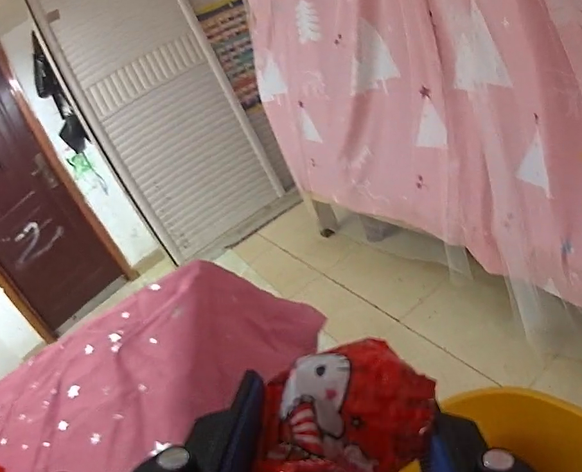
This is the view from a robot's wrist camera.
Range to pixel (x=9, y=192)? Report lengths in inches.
88.0
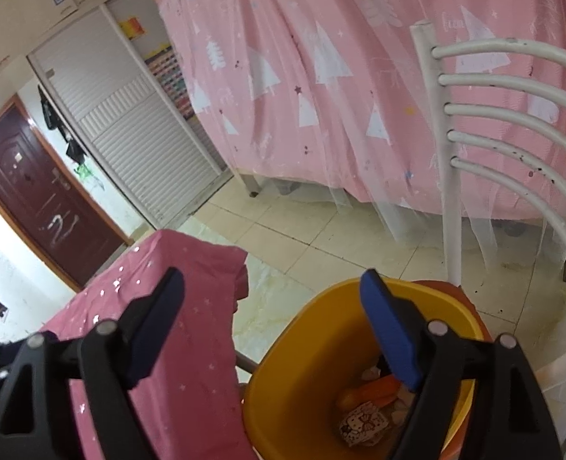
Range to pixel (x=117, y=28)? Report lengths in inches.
55.0
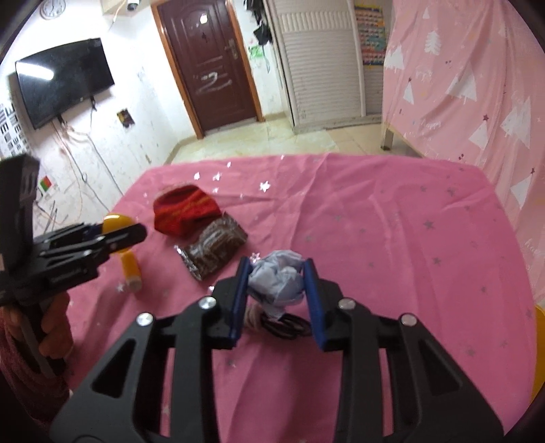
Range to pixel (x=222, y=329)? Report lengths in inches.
2.7
